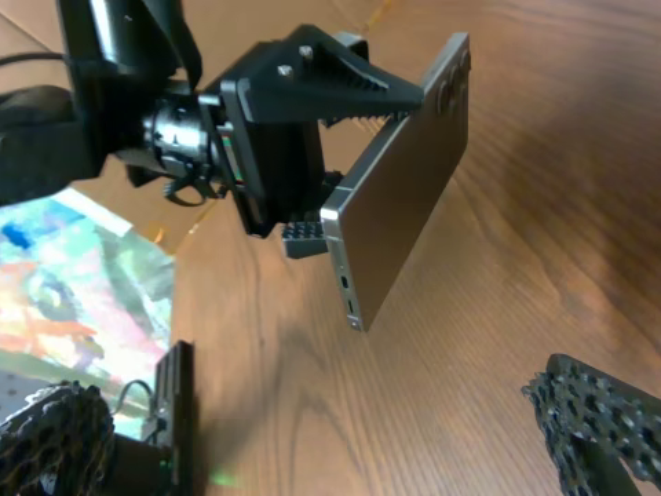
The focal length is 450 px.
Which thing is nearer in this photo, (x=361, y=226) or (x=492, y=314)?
(x=361, y=226)

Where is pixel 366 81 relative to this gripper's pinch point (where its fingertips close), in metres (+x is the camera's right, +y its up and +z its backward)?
(0.024, 0.113, -0.117)

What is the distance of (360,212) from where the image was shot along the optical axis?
7.05 inches

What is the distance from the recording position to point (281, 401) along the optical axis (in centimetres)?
43.7

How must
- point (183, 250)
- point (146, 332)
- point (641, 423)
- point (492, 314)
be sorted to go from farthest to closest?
1. point (146, 332)
2. point (183, 250)
3. point (492, 314)
4. point (641, 423)

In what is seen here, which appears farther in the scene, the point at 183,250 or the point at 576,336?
the point at 183,250

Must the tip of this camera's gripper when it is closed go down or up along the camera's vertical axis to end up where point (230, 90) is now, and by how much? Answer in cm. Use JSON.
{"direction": "up", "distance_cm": 10.6}

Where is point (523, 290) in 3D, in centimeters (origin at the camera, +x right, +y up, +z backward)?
(13.4, -2.9, -31.9)

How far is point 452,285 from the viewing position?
365 mm

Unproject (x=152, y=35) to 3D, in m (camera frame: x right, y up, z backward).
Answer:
(-0.103, 0.123, -0.249)

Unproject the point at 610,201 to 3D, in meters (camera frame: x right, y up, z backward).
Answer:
(0.186, 0.031, -0.310)

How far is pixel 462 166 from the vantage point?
43.6 cm

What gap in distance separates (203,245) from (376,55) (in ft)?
1.502

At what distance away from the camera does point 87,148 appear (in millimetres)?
255

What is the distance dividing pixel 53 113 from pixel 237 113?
12.4 centimetres

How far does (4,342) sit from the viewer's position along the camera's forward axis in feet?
3.147

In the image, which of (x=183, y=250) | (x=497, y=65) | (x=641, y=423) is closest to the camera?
(x=641, y=423)

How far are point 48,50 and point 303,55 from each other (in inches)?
28.03

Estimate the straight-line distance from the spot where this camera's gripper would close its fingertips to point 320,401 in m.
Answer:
0.322

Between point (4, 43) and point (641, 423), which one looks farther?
point (4, 43)

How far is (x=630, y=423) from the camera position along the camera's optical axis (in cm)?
6.9

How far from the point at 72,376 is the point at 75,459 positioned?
116.3 cm

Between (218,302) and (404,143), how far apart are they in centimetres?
51.8

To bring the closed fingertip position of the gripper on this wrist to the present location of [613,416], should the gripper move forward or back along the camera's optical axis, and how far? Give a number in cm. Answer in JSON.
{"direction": "back", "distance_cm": 2.4}

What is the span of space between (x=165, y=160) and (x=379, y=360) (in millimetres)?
231

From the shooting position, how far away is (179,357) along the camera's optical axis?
61.0cm

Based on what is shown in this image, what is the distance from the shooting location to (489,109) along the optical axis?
45.4cm
